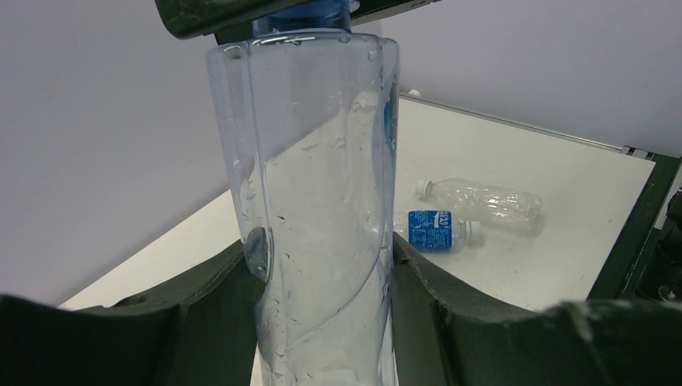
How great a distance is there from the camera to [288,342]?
105 millimetres

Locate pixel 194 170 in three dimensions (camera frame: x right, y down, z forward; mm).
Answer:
(-317, -58, 759)

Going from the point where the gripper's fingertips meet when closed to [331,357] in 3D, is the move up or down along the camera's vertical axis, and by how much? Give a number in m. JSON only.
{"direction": "down", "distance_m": 0.032}

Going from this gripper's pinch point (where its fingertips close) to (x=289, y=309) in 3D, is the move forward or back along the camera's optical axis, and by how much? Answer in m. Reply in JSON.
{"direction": "back", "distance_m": 0.049}

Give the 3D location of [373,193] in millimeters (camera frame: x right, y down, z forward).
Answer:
(9, -1, 95)

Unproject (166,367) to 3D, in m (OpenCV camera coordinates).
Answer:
(-0.031, 0.031, 0.062)

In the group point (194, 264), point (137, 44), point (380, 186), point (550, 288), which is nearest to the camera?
point (380, 186)

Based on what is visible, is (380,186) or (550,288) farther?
(550,288)

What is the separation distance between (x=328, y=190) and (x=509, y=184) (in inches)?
26.59

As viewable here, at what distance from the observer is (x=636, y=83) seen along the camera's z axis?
2.145ft

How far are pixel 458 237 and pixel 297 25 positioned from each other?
569mm

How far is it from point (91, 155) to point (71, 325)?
0.697 meters

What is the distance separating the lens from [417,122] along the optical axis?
893 millimetres

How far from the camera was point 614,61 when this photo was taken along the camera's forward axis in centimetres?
65.8

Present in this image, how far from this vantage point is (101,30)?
54.7cm

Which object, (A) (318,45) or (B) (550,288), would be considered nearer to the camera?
(A) (318,45)

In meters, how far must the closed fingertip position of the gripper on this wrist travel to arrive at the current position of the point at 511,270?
0.487

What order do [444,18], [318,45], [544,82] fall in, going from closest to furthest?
[318,45], [544,82], [444,18]

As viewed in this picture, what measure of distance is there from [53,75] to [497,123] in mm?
872

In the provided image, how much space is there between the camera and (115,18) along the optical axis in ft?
1.819

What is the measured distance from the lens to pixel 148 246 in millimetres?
735

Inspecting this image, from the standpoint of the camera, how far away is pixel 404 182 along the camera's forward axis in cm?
73.6

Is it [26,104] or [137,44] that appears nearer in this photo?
[26,104]

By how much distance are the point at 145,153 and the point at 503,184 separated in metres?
0.698

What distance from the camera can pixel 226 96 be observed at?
3.29 inches

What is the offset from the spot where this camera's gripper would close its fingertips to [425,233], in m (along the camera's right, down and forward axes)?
(0.145, 0.042, 0.419)

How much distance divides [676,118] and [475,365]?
86.3 centimetres
